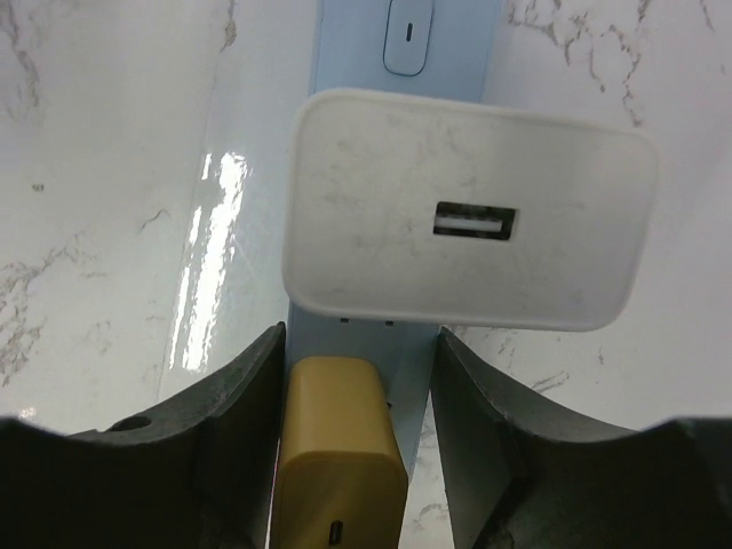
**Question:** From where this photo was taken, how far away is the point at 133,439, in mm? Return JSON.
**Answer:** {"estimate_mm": 61}

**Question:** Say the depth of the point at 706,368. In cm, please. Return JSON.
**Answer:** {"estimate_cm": 15.7}

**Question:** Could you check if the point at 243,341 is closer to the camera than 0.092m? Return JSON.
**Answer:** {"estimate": false}

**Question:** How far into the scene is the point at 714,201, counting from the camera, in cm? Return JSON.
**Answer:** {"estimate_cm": 14.2}

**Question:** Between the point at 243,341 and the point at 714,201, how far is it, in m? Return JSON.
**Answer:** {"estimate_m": 0.165}

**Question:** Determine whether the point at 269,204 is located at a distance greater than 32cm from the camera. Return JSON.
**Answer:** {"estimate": false}

